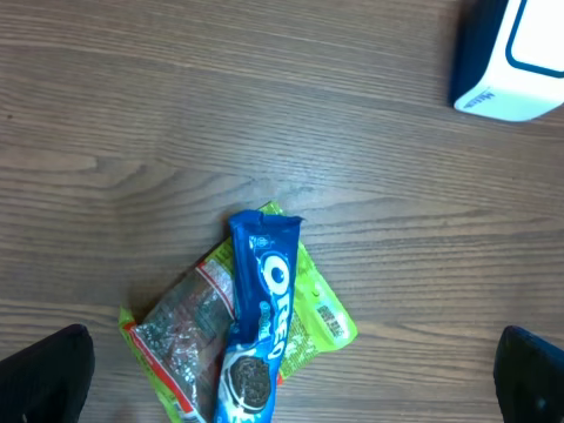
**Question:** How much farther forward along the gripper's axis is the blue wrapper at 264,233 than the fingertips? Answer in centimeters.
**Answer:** 18.1 centimeters

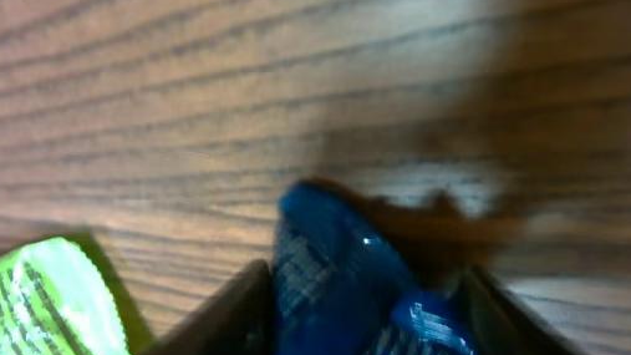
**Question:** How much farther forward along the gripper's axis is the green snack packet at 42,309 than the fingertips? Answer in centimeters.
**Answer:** 3.3 centimeters

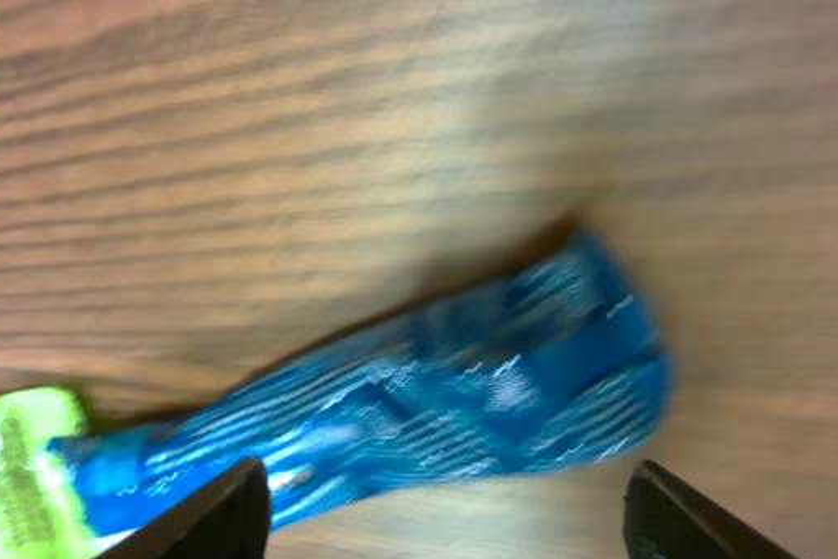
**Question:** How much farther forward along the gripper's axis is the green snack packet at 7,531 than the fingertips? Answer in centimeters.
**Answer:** 6.7 centimeters

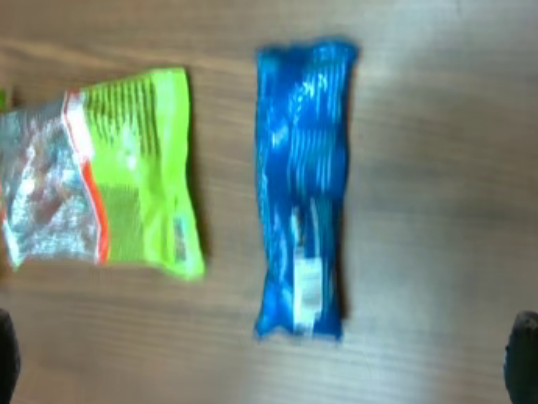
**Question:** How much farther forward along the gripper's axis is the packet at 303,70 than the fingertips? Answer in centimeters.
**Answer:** 21.4 centimeters

